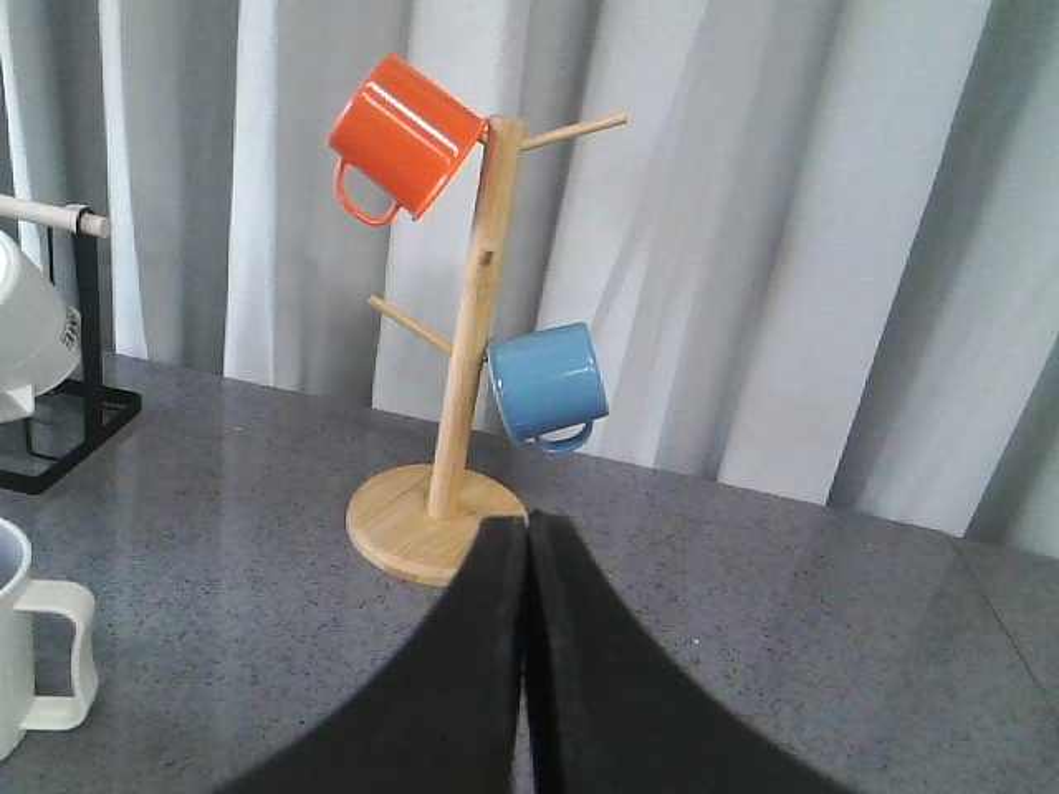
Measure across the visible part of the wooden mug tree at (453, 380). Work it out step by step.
Physical span: about 29.0 cm
Edge pixels: (403, 576), (521, 122)
Span in the image = sqrt((521 - 403)^2 + (576 - 122)^2) = 469 px
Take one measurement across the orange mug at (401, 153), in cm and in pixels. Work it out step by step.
Physical span: about 6.7 cm
Edge pixels: (343, 112), (444, 184)
Span in the image = sqrt((444 - 343)^2 + (184 - 112)^2) = 124 px
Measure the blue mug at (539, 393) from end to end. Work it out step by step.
Physical span: about 6.8 cm
Edge pixels: (497, 403), (601, 381)
Span in the image = sqrt((601 - 497)^2 + (403 - 381)^2) = 106 px
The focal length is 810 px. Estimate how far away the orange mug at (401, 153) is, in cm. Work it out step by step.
Depth = focal length * physical span / span in the image = 810 * 6.7 / 124 = 43.8 cm
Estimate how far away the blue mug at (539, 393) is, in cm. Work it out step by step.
Depth = focal length * physical span / span in the image = 810 * 6.8 / 106 = 52.0 cm
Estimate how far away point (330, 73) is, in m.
0.626
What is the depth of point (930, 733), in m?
0.483
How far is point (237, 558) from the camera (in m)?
0.515
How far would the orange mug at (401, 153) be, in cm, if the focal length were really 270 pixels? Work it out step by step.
Depth = focal length * physical span / span in the image = 270 * 6.7 / 124 = 14.6 cm
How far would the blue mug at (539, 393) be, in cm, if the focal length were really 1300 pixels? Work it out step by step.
Depth = focal length * physical span / span in the image = 1300 * 6.8 / 106 = 83.4 cm
